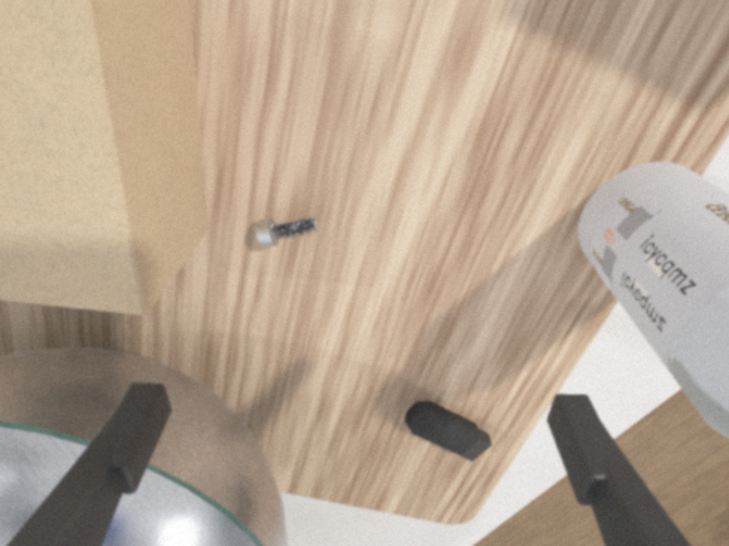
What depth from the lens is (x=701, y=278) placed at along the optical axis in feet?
0.40

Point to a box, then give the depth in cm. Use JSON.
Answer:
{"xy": [51, 127], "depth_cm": 11.5}

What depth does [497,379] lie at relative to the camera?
0.762 ft

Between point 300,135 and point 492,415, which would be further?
point 492,415

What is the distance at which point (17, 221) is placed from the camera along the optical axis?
0.423ft

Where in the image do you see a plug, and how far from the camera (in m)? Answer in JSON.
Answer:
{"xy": [447, 430], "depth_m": 0.234}

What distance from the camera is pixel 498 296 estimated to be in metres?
0.21

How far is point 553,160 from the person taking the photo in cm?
17.4

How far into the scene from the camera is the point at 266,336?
22.4 cm

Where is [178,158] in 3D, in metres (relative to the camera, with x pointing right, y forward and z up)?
(-0.062, 0.156, 0.038)

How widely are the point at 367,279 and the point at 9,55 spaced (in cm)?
13.8

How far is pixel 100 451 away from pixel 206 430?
97 mm

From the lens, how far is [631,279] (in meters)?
0.15

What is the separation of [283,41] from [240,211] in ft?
0.22

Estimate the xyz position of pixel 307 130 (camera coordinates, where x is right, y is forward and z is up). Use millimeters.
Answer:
(-21, 173, 52)

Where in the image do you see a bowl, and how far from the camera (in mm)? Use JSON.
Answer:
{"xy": [9, 475], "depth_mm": 251}

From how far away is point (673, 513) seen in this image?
1331 millimetres

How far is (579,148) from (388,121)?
0.07m

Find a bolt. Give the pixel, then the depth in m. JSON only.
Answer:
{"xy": [283, 228], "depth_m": 0.186}
